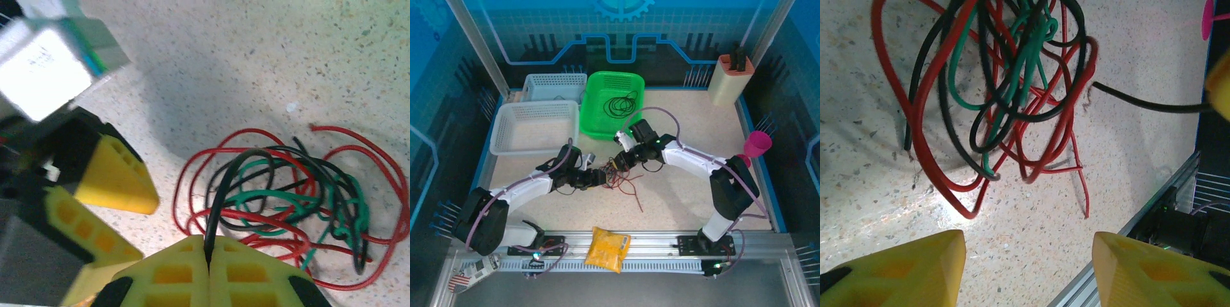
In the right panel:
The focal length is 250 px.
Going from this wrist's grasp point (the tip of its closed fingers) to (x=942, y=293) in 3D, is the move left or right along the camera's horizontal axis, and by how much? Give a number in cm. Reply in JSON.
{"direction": "left", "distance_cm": 2.6}

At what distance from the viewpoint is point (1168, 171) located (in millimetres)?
470

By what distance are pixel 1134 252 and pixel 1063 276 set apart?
20.7 cm

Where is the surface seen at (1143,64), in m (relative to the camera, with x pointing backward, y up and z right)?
(-0.306, 0.110, 0.146)

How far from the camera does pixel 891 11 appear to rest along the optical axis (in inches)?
4.32

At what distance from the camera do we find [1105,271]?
80mm

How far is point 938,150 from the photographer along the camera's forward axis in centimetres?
13.6

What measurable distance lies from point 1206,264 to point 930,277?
7.4cm

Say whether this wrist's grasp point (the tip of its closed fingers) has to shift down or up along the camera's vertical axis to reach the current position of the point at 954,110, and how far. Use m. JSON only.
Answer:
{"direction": "up", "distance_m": 0.058}

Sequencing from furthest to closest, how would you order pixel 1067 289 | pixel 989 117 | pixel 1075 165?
1. pixel 1067 289
2. pixel 1075 165
3. pixel 989 117

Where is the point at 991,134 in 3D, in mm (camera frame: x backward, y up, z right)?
(-144, 11, -19)

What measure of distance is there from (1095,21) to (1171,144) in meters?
0.328

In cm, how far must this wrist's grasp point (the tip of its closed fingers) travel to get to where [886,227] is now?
7.7

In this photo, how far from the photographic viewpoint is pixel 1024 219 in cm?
19.6

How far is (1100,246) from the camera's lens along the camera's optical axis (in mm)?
84

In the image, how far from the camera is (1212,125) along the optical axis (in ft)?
1.990

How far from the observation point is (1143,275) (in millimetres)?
63

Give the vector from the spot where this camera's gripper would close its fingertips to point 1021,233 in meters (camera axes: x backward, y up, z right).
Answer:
(-0.104, -0.030, -0.004)

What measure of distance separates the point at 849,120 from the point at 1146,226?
0.424 m

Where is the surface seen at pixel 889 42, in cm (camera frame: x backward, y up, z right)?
(-11.1, 5.0, -6.1)

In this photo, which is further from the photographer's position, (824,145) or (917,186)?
(917,186)

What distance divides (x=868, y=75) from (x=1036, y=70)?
107mm

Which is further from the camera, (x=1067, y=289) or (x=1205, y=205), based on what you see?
(x=1205, y=205)

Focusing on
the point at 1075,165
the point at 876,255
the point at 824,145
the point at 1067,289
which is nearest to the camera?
the point at 876,255

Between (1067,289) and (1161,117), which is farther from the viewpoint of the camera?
(1161,117)

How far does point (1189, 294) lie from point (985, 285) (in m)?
0.151

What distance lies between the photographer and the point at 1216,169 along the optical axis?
62.5 centimetres
